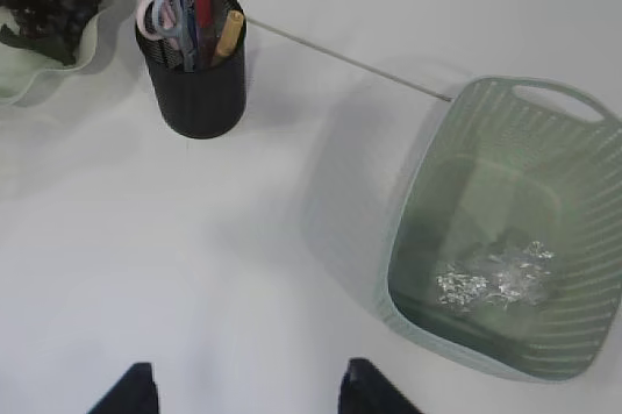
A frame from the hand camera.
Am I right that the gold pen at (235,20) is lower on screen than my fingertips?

No.

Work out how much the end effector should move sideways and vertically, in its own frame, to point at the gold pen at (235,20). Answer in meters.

0.001 m left, then 0.058 m up.

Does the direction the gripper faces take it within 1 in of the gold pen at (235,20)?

no

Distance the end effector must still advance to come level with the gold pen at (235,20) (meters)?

0.336 m forward.

